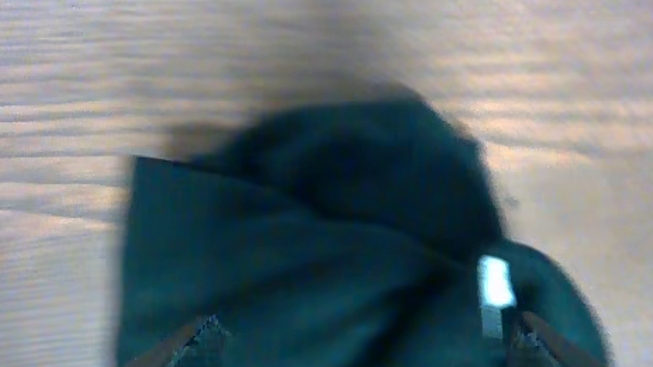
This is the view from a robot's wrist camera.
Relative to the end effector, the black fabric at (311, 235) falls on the left.
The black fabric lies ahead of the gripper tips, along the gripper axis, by 122 millimetres.
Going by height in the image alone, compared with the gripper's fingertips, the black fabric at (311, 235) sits higher.
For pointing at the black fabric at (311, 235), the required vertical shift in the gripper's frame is down.
